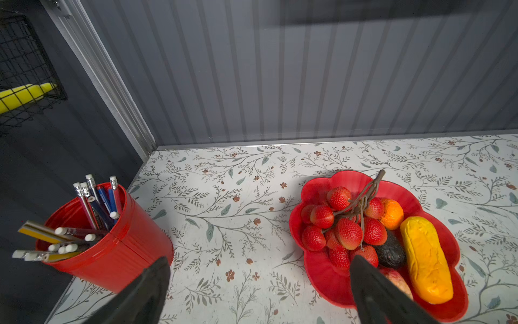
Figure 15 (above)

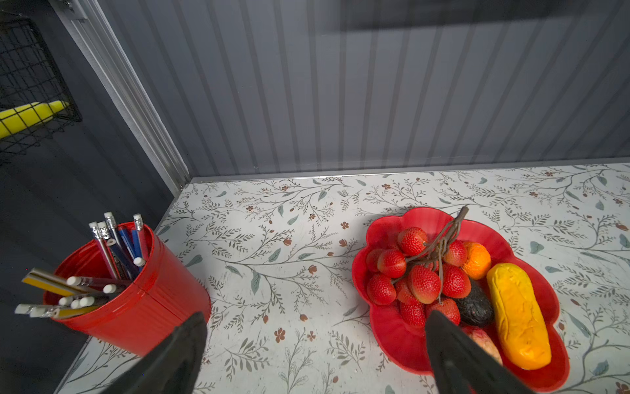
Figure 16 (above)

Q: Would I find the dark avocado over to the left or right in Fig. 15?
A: Right.
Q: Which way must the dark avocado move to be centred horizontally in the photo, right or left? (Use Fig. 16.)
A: Left.
